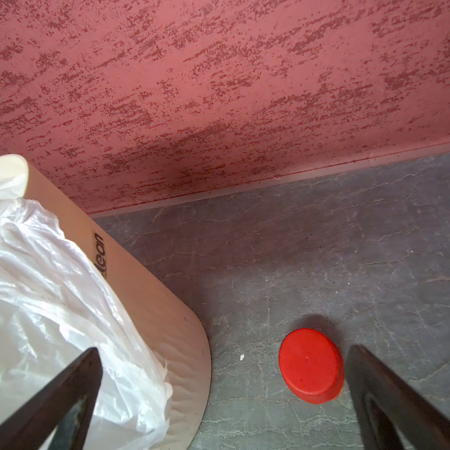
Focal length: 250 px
You point straight at the bag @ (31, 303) after moving 8.6 centimeters left and 0.6 centimeters up.
The separation between the fingertips and the red cap measures 22.8 centimeters.
The bag lies ahead of the gripper tips, along the gripper axis, by 2.2 centimeters.
